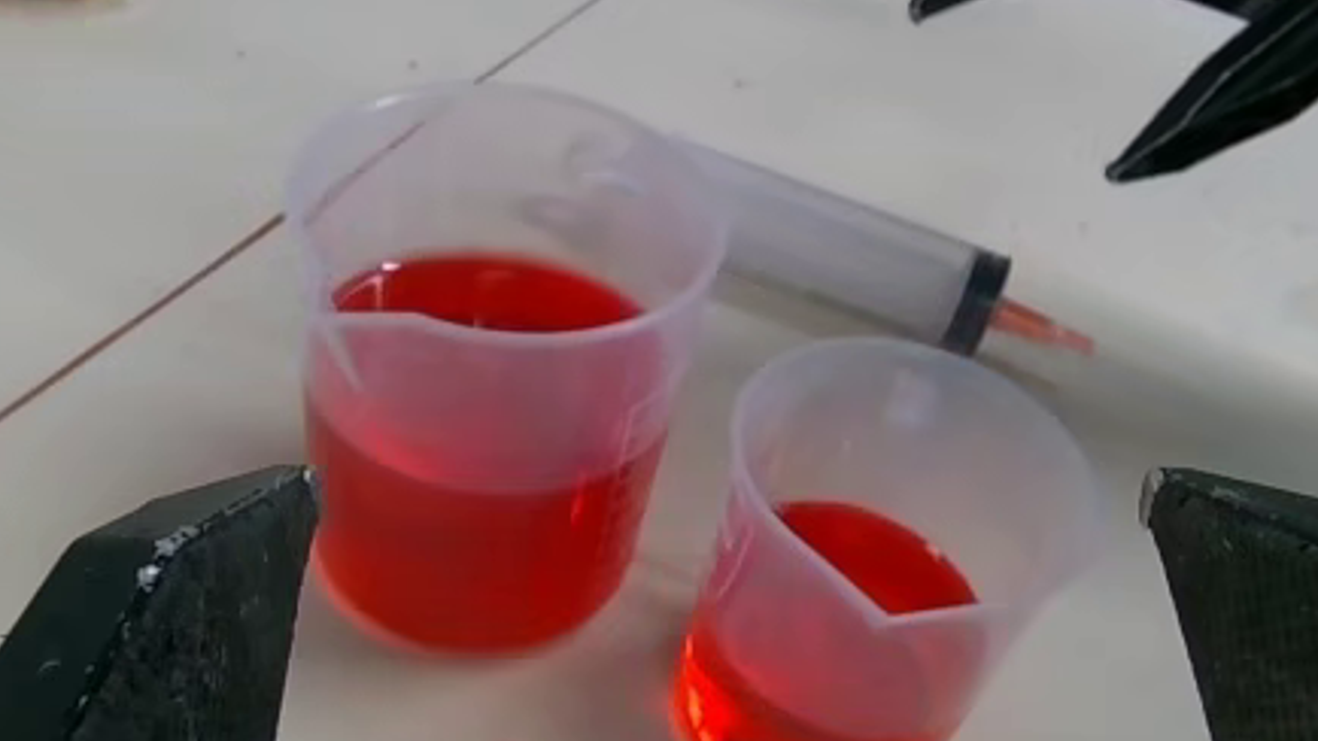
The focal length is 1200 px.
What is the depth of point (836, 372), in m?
0.27
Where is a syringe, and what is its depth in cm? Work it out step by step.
Position in the image: (863, 250)
Opposite edges: (858, 316), (895, 216)
Apparent size = sqrt((895 - 858)^2 + (316 - 216)^2) = 107 px
Real size: about 3.6 cm
Distance = focal length * real size / apparent size = 1200 * 3.6 / 107 = 40.4 cm
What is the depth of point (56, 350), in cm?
33.3
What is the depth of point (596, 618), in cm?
30.4
